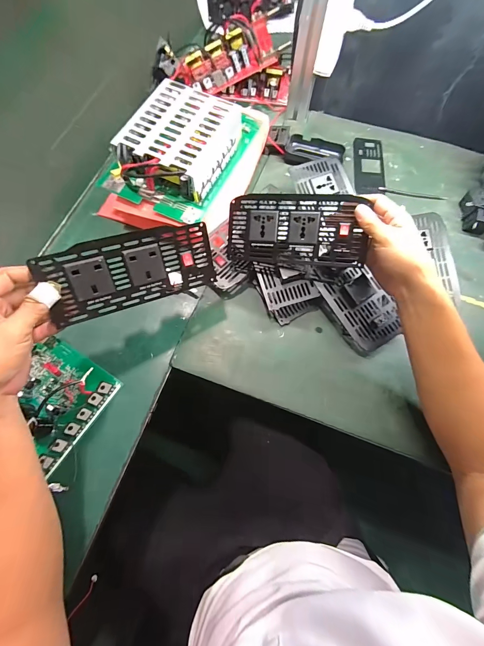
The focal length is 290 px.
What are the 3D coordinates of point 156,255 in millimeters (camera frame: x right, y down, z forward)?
(-99, -78, 336)

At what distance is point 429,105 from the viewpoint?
538mm

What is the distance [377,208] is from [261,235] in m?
0.150

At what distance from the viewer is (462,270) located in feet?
1.601

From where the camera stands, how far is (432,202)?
1.743ft

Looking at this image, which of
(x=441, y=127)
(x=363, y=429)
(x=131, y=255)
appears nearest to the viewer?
(x=131, y=255)

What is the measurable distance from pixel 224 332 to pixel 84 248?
22.2 cm

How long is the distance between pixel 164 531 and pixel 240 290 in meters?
0.474

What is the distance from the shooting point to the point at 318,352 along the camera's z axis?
1.439ft

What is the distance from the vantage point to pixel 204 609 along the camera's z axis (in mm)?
415

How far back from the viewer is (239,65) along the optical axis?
0.558 meters

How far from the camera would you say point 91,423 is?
0.401 meters

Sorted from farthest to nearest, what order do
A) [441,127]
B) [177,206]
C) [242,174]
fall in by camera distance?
1. [441,127]
2. [242,174]
3. [177,206]

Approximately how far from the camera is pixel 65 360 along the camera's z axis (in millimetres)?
427

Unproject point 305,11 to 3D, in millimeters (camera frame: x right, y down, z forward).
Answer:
(98, -479, 444)

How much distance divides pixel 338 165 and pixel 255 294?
26.8cm

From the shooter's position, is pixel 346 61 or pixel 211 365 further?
pixel 346 61

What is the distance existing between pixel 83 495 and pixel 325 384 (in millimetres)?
357

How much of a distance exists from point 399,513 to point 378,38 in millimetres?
840

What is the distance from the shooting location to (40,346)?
1.419ft

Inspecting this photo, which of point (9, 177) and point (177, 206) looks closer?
point (177, 206)

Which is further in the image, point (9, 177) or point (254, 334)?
point (9, 177)

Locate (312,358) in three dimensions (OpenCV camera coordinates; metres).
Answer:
(0.106, 0.055, 0.437)
